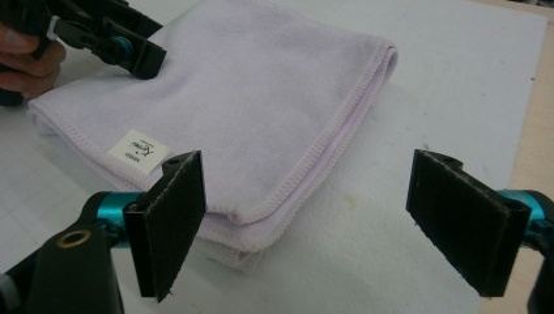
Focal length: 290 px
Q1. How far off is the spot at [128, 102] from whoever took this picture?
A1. 19.2 cm

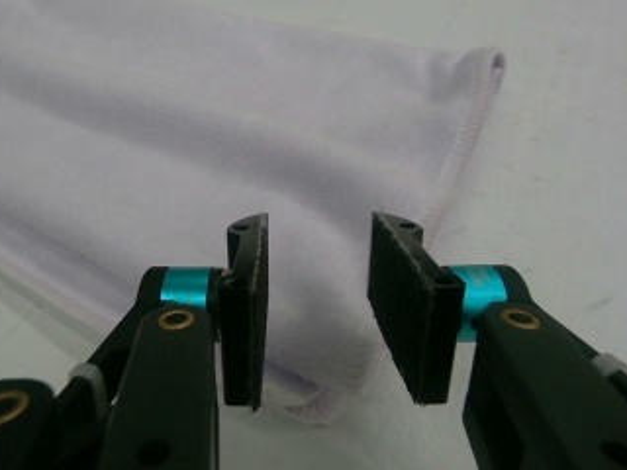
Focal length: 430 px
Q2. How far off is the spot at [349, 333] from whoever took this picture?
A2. 12.3 cm

